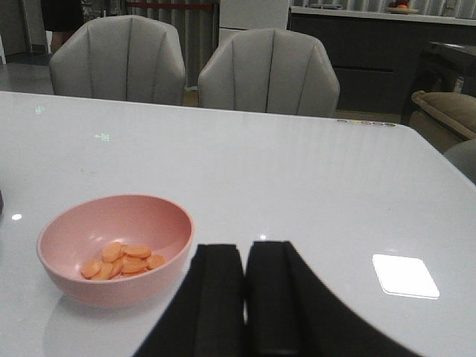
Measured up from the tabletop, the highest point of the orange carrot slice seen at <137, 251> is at 1.5 cm.
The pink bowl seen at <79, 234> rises 5.8 cm from the tabletop.
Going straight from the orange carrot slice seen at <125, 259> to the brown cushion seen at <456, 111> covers 146.3 cm.
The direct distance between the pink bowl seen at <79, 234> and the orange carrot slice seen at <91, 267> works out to 4.0 cm.
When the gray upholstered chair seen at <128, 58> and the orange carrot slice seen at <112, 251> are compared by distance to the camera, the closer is the orange carrot slice.
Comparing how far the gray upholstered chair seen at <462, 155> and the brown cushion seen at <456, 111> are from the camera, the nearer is the gray upholstered chair.
